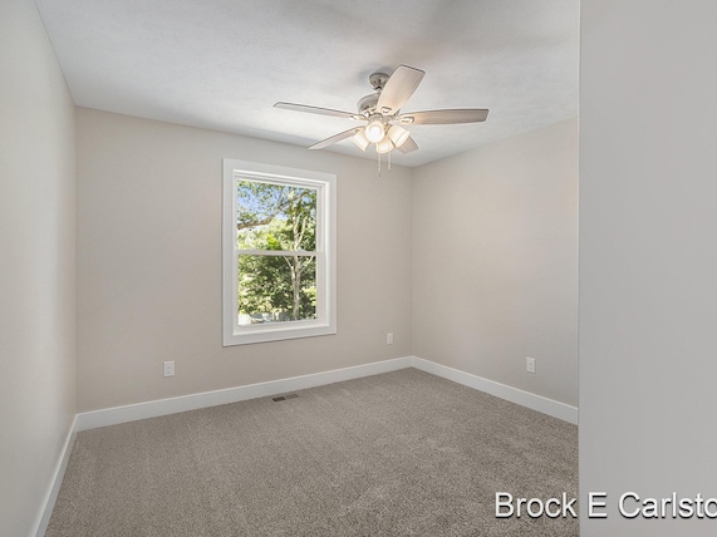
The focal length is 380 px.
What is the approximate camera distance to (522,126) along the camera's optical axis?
3.21m

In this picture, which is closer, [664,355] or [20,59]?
[664,355]

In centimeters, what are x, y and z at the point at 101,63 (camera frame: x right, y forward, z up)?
(-151, 226, 121)

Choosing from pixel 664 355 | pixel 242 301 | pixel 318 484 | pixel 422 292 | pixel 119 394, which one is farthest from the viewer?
pixel 422 292

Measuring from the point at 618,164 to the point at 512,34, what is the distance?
61.8 inches

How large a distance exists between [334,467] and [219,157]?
8.89 feet

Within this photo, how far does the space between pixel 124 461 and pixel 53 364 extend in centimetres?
80

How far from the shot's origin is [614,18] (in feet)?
2.51

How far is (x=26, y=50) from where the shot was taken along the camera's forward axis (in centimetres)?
164

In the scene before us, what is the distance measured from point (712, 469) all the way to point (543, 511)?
1700 mm

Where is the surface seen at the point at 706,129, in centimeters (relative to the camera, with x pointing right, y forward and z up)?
(59, 64, 23)

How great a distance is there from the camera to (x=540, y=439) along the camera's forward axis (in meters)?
2.73

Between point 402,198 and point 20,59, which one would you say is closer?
point 20,59

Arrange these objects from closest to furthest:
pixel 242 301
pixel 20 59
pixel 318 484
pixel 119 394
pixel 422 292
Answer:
pixel 20 59, pixel 318 484, pixel 119 394, pixel 242 301, pixel 422 292

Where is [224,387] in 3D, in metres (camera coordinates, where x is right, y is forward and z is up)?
(-1.21, 3.46, -1.07)

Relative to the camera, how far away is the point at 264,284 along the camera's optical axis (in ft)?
12.6

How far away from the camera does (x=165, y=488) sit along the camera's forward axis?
84.9 inches

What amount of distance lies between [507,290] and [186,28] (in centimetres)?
314

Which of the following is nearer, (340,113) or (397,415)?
(340,113)

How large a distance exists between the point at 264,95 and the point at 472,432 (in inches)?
113

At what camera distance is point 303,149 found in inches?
152

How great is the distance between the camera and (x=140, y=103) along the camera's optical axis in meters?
2.81

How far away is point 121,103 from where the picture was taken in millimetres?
2810
